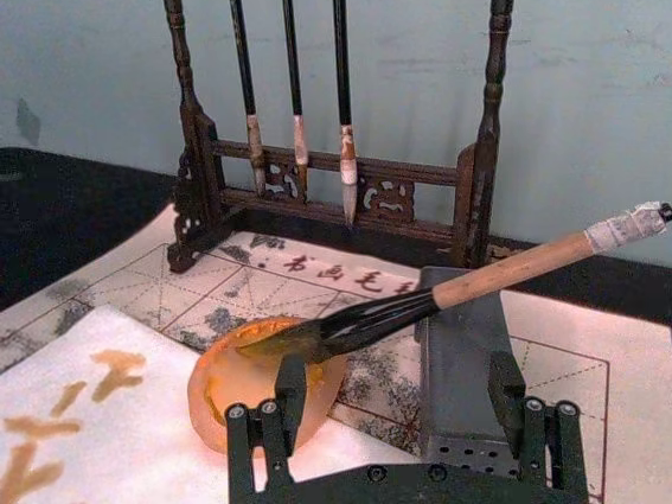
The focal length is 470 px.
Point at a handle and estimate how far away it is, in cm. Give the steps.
Pixel: (644, 222)
Opposite edges: (432, 296), (661, 214)
Size in pixels = √((661 - 432)² + (296 - 214)²) = 243 px
Physical size ≈ 11.2 cm
Depth = focal length × physical size / size in pixels = 470 × 11.2 / 243 = 21.7 cm
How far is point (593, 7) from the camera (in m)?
0.348
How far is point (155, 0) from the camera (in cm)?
52.0
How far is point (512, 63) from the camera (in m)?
0.390
